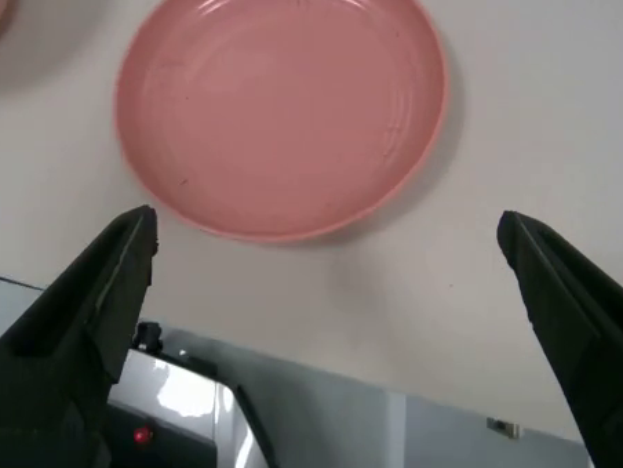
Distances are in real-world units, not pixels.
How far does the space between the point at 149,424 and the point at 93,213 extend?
2.127 ft

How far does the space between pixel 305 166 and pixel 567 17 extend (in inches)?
7.50

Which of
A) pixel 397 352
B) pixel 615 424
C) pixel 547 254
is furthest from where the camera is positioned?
pixel 397 352

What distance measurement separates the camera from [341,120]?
0.264 meters

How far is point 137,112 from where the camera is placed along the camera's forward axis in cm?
25.4

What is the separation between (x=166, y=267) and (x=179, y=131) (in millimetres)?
81

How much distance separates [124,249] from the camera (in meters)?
0.104

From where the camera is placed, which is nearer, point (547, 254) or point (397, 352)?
point (547, 254)

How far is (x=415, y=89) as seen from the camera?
249mm

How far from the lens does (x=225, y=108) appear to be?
0.889ft

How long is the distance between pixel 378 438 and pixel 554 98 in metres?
0.797

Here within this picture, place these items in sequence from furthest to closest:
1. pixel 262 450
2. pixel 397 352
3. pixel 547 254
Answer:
1. pixel 262 450
2. pixel 397 352
3. pixel 547 254

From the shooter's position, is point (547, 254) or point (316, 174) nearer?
point (547, 254)

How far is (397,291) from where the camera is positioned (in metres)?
0.233

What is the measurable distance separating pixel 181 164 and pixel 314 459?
81.8cm

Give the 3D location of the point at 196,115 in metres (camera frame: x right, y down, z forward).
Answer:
(-0.069, -0.072, 0.269)

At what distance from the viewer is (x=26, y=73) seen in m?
0.285

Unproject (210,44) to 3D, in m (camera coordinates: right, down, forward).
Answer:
(-0.063, -0.117, 0.275)

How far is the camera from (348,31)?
0.883 feet

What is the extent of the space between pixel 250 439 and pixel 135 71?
2.204 ft

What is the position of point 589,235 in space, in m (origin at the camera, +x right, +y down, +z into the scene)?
(0.146, 0.001, 0.240)

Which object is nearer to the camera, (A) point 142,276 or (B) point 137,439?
(A) point 142,276

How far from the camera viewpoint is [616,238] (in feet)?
0.786
